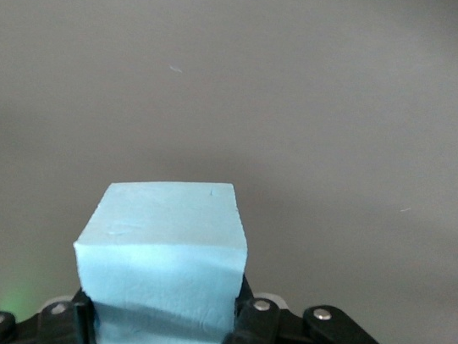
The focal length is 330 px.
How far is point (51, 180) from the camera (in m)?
0.494
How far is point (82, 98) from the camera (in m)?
0.453
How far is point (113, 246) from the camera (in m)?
0.113
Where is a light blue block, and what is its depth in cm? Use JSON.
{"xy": [160, 247], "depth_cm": 11.3}
